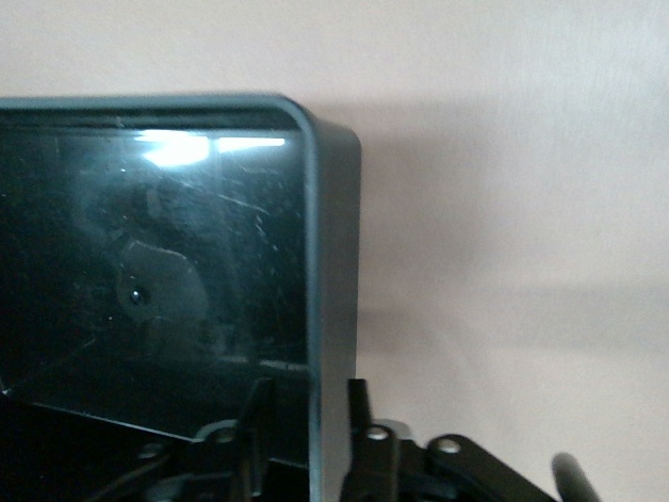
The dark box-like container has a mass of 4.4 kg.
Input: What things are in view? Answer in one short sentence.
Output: A dark box-like container with a shiny inside, black gripper fingers with screws, and a pale surface are in view.
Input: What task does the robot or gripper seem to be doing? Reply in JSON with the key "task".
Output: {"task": "gripping or reaching for the edge of a dark box-like container"}
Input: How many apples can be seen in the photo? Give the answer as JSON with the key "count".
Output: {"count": 0}
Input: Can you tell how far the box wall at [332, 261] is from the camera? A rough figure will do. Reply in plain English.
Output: In camera coordinates, the box wall at [332, 261] has a depth of 0.15 m.
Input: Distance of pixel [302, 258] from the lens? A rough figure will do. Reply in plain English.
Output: The depth of pixel [302, 258] is 0.22 m.
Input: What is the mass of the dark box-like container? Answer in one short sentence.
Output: The dark box-like container has a mass of 4.4 kg.
